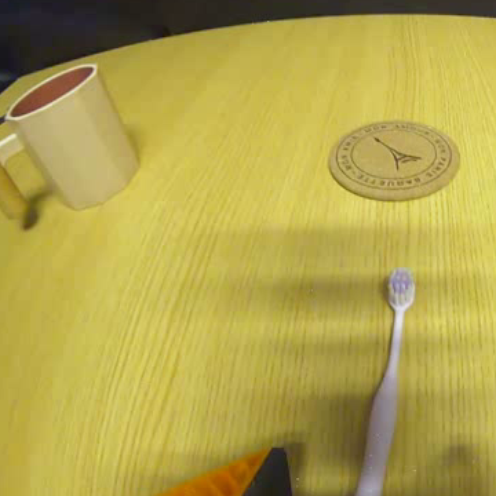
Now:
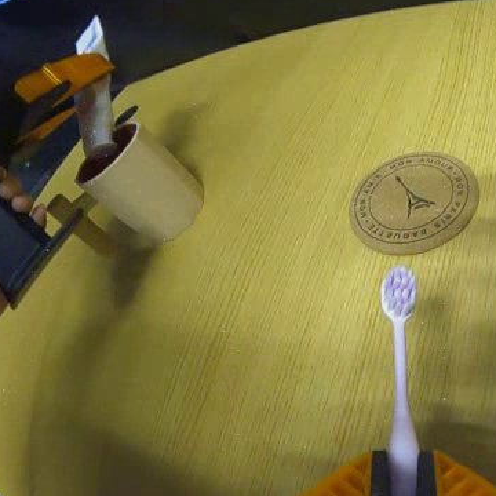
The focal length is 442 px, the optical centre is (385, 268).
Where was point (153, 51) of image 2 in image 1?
[65, 39]
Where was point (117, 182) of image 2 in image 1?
[58, 124]
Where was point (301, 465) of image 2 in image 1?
[338, 421]
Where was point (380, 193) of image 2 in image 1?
[362, 150]
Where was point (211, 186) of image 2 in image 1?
[150, 150]
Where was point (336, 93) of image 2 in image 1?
[284, 75]
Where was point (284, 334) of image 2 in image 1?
[278, 281]
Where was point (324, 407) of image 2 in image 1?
[351, 349]
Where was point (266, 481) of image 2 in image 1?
[293, 453]
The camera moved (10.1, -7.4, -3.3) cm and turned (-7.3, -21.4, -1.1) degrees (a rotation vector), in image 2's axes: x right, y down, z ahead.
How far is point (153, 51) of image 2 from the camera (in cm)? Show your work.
In image 1: (65, 39)
Lens distortion: too large to triangulate
Depth by eye ≈ 56.0 cm
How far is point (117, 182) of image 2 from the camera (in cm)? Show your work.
In image 1: (58, 124)
Lens distortion: too large to triangulate
Depth by eye ≈ 31.5 cm
